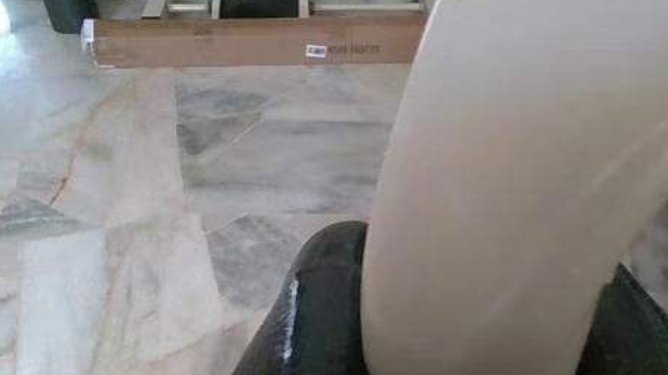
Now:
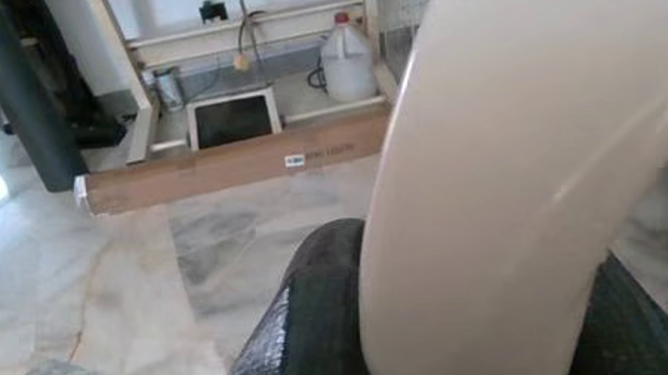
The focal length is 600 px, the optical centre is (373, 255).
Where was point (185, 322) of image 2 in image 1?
[174, 190]
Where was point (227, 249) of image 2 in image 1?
[230, 127]
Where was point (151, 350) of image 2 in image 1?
[135, 210]
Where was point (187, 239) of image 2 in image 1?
[190, 108]
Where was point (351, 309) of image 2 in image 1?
on the gripper
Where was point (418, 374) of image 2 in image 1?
moved
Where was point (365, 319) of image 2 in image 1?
on the gripper
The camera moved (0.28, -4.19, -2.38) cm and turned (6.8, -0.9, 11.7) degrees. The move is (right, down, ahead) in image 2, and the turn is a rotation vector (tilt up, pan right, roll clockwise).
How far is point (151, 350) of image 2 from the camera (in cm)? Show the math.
Same point in image 1: (135, 210)
Lens distortion: small
With the camera's turn undone = (135, 210) rotated by (-6.8, 0.9, -11.7) degrees = (148, 329)
Shift in y = 329 - 350 = -21 px
Pixels from centre = 329 - 255 = 74 px
Depth = (focal length * move down - pixels from centre * move ahead) / shift = (600 * (-4.19) - 74 * (-2.38)) / (-21) = (-2514 - (-176.12)) / (-21) = -2337.88 / (-21) = 111.3 cm
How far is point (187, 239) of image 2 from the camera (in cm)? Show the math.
Same point in image 1: (190, 108)
Lens distortion: small
With the camera's turn undone = (190, 108) rotated by (-6.8, 0.9, -11.7) degrees = (185, 220)
Shift in y = 220 - 239 = -19 px
Pixels from centre = 220 - 255 = -35 px
Depth = (focal length * move down - pixels from centre * move ahead) / shift = (600 * (-4.19) - (-35) * (-2.38)) / (-19) = (-2514 - 83.3) / (-19) = -2597.3 / (-19) = 136.7 cm
